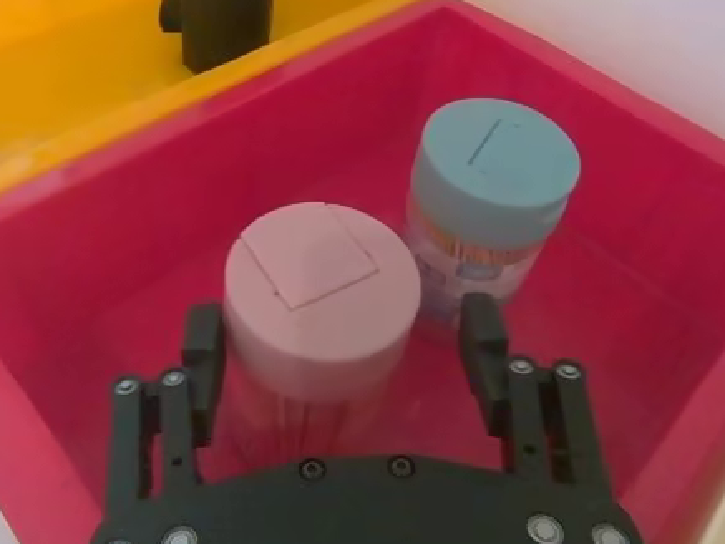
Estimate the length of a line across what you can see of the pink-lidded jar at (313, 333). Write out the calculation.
Real size ≈ 4.4 cm
Edges: (230, 337), (409, 329)
Size in the image = sqrt((409 - 230)^2 + (337 - 329)^2) = 179 px
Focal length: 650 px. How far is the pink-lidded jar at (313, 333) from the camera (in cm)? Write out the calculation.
Distance from the camera = focal length * real size / size in the image = 650 * 4.4 / 179 = 16.0 cm
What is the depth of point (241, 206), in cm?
25.7
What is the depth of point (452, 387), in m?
0.229
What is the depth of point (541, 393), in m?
0.147
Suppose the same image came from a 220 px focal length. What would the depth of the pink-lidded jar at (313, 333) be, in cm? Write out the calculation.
Distance from the camera = focal length * real size / size in the image = 220 * 4.4 / 179 = 5.4 cm
